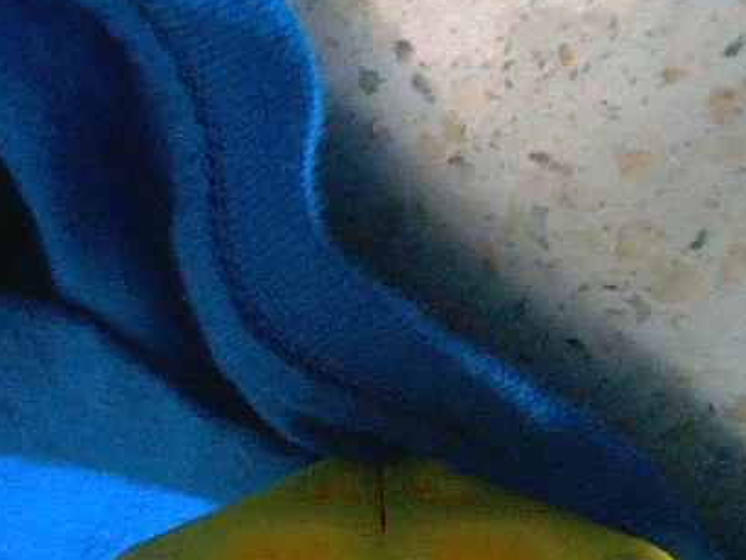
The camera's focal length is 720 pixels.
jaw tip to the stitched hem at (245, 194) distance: 0.045 m
